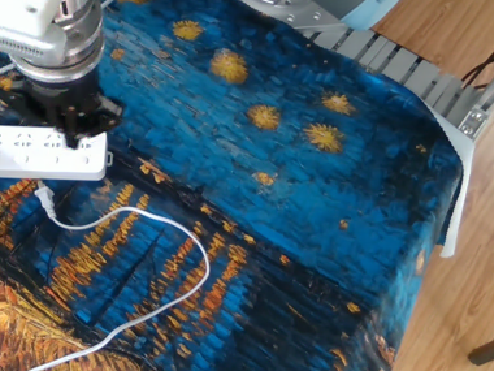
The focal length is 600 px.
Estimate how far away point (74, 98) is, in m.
0.573
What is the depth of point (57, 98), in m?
0.566
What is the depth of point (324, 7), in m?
0.927
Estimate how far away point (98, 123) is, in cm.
63.0
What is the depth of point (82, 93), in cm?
57.3
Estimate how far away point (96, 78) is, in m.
0.586
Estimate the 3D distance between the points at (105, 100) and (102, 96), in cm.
0.6
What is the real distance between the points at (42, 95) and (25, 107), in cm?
8.3
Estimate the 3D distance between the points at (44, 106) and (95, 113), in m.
0.060
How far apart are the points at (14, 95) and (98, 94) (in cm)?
9.3
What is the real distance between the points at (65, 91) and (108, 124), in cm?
7.7
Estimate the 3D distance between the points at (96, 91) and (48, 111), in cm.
6.3
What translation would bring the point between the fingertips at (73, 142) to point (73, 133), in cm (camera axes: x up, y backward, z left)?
0.8, 4.4, -0.6
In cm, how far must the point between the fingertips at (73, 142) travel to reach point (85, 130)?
6.0
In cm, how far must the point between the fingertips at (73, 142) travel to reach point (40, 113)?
6.7
